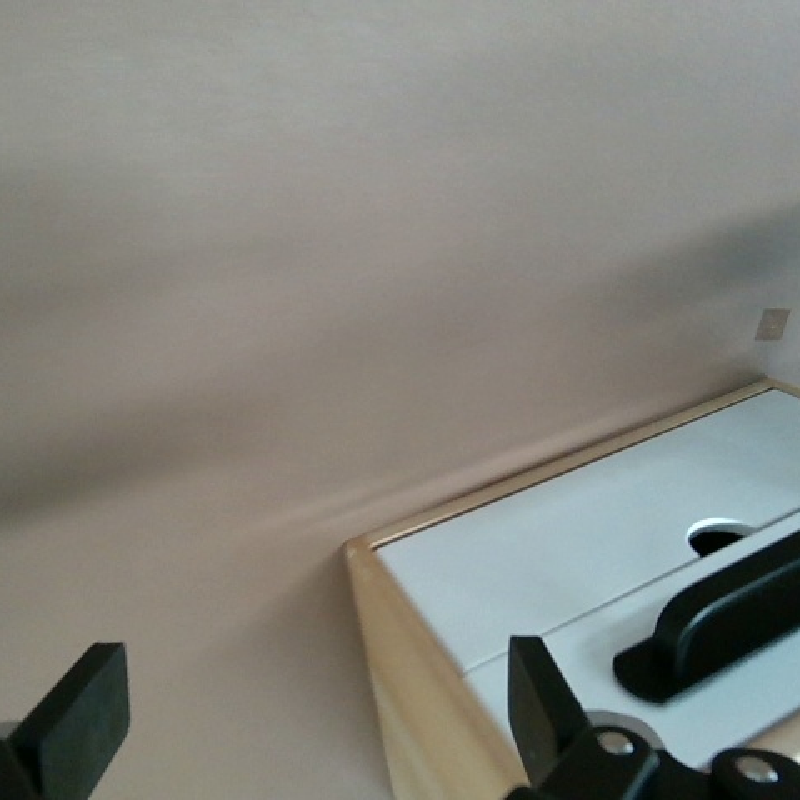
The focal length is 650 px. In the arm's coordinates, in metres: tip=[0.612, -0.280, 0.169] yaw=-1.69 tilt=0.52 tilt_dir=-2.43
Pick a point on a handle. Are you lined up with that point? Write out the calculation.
Handle: at (774, 585)
Where the gripper would land: (199, 402)
Offset right in the picture: about 0.203 m
Offset up in the picture: about -0.059 m
Picture right, in the arm's axes = (cos(yaw), sin(yaw)) = (cos(-1.69), sin(-1.69)) = (-0.119, -0.993)
Picture up, in the arm's axes = (-sin(yaw), cos(yaw)) = (0.993, -0.119)
Move = offset right * picture right + offset up * picture up = 0.203 * (-0.119, -0.993) + (-0.059) * (0.993, -0.119) = (-0.083, -0.195) m
Target = tip + move = (0.612, -0.280) + (-0.083, -0.195) = (0.529, -0.475) m
Distance to move = sqrt((-0.083)^2 + (-0.195)^2) = 0.212 m
Lined up (within 0.02 m)? 0.212 >= 0.02, so no
